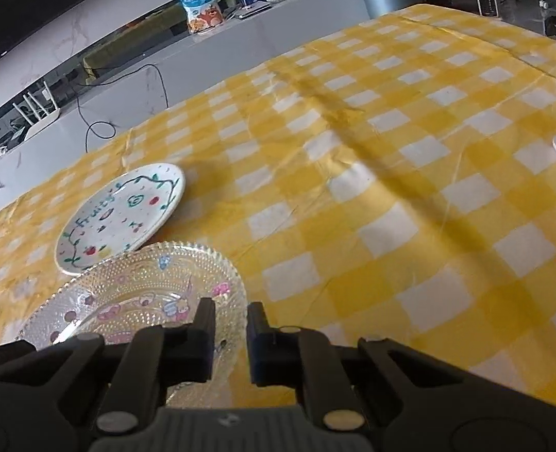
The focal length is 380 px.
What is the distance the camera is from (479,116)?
0.280 meters

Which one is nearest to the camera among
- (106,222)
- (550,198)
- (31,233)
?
(550,198)

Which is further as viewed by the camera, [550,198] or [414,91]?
[414,91]

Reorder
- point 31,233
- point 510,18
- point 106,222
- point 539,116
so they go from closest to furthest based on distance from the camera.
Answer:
point 539,116 < point 106,222 < point 31,233 < point 510,18

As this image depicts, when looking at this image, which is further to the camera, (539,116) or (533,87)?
(533,87)

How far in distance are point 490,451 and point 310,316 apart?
16.3 centimetres

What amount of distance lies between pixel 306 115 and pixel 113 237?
8.69 inches

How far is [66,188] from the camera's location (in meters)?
0.484

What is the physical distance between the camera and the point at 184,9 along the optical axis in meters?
1.556

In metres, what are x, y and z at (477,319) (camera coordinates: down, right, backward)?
(0.046, 0.099, -0.169)

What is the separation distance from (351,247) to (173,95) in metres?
1.469

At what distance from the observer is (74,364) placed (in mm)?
71

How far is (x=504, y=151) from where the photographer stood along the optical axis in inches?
9.55

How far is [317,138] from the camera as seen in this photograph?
33.3cm

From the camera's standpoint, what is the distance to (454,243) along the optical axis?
0.204m

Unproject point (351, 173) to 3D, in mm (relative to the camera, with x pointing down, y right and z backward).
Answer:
(-39, 55, -284)

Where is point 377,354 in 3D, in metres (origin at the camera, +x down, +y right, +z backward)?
(0.029, 0.023, -0.083)

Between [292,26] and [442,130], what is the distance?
141.3cm

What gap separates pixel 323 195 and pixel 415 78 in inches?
7.44

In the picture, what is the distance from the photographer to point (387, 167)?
276 millimetres

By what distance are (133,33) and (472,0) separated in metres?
1.698

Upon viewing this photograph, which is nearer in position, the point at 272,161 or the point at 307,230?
the point at 307,230

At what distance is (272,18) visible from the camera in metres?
1.436
